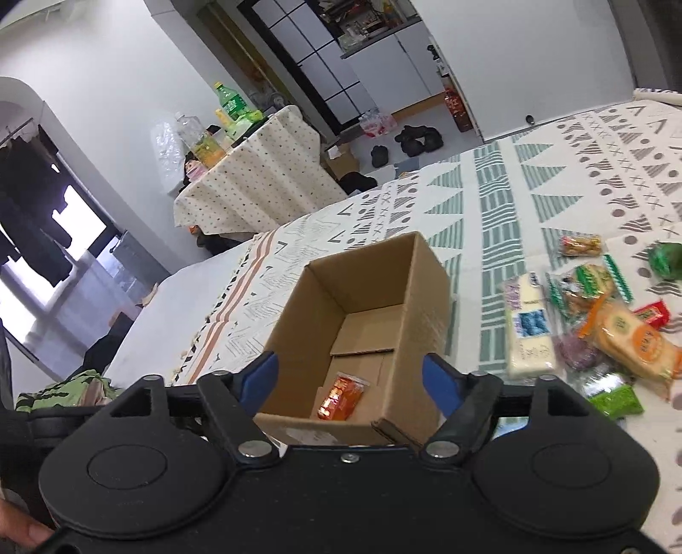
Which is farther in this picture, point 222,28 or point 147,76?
point 222,28

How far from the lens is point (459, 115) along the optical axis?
1.62 m

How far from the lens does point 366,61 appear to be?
2209mm

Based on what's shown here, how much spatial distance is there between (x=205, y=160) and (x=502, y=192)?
869 millimetres

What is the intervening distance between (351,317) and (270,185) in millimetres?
700

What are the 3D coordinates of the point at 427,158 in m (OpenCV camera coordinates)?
(0.457, -0.706, 1.724)

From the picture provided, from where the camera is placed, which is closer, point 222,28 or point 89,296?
point 89,296

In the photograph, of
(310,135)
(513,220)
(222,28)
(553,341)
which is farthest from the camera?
(222,28)

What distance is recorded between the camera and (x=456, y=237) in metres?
0.43

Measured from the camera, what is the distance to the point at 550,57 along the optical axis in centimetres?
94.1

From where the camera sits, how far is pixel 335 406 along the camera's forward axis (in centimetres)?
30.0

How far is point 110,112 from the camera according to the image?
1277mm

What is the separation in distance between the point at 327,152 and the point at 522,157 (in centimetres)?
201.0

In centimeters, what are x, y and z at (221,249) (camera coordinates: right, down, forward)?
(-66.5, -15.6, 155.7)

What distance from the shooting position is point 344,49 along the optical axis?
2.37 meters

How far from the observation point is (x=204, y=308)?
78.6cm

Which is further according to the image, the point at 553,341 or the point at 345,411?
the point at 345,411

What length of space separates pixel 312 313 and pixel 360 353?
0.246 feet

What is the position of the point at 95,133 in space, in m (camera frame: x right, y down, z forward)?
(-1.437, -0.831, 1.221)

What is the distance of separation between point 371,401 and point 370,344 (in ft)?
0.26

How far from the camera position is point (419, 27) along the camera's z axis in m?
1.87

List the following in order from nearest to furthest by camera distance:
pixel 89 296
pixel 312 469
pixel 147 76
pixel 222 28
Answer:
pixel 312 469
pixel 147 76
pixel 89 296
pixel 222 28

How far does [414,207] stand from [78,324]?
2881mm
